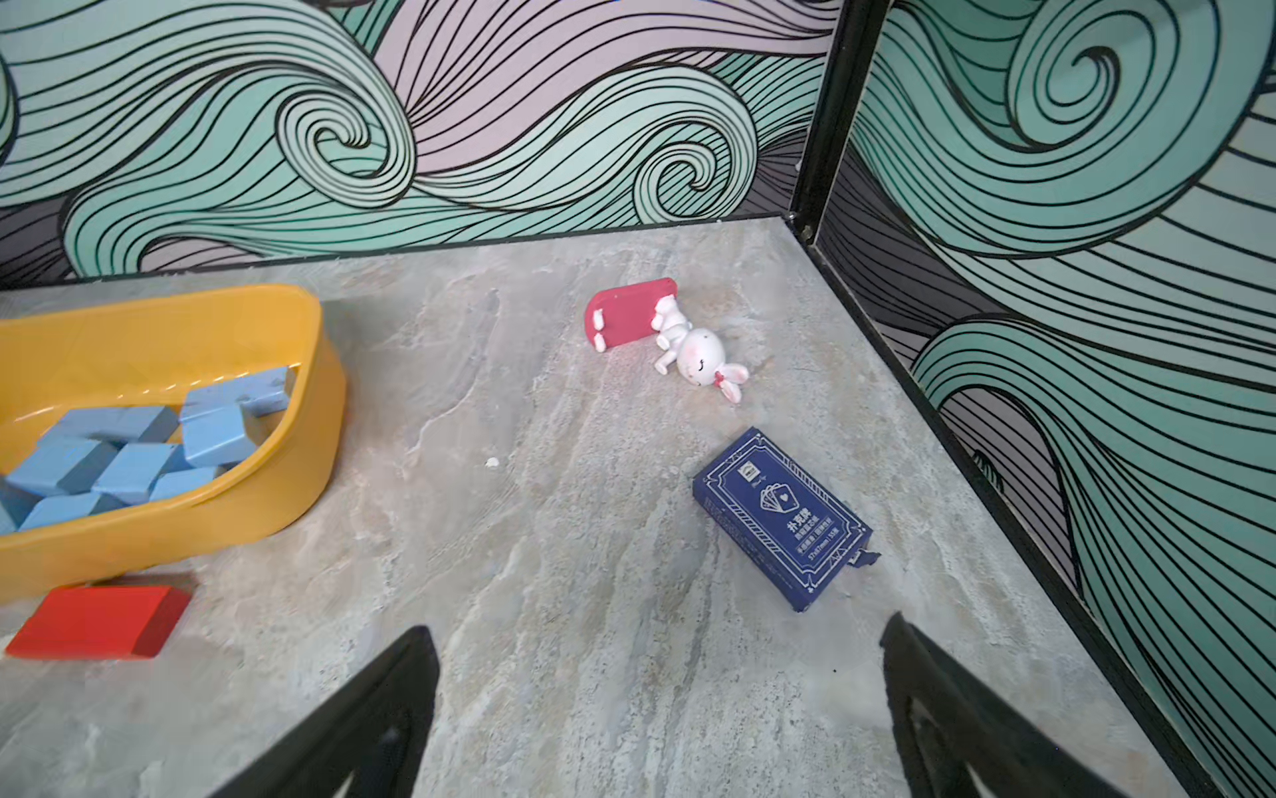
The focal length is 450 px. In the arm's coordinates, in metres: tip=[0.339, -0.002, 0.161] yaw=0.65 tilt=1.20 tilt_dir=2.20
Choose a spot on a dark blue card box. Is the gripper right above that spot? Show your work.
Dark blue card box: pixel (783, 515)
Going straight down, the gripper lands at: (633, 749)
Offset right in the image ~ 0.087 m
Offset up in the image ~ 0.107 m
Image right, in the arm's axes = (cos(yaw), sin(yaw)) = (cos(0.65), sin(0.65)) = (0.796, 0.605)
Image up, in the arm's axes = (-sin(yaw), cos(yaw)) = (-0.605, 0.796)
Move = offset right * image right + offset up * image up = 0.087 * (0.796, 0.605) + 0.107 * (-0.605, 0.796) = (0.005, 0.138) m
Goal = tip + move = (0.339, -0.002) + (0.005, 0.138) = (0.344, 0.136) m
Length of the move = sqrt(0.005**2 + 0.138**2) = 0.138 m
Lined up (within 0.02 m)? 0.138 >= 0.02, so no
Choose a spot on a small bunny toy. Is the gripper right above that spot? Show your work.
Small bunny toy: pixel (698, 354)
Going straight down, the gripper lands at: (633, 749)
Offset right in the image ~ 0.042 m
Offset up in the image ~ 0.222 m
Image right, in the arm's axes = (cos(yaw), sin(yaw)) = (cos(0.65), sin(0.65)) = (0.796, 0.605)
Image up, in the arm's axes = (-sin(yaw), cos(yaw)) = (-0.605, 0.796)
Move = offset right * image right + offset up * image up = 0.042 * (0.796, 0.605) + 0.222 * (-0.605, 0.796) = (-0.101, 0.202) m
Goal = tip + move = (0.339, -0.002) + (-0.101, 0.202) = (0.238, 0.200) m
Length of the move = sqrt((-0.101)**2 + 0.202**2) = 0.226 m
Lined up (within 0.02 m)? 0.226 >= 0.02, so no
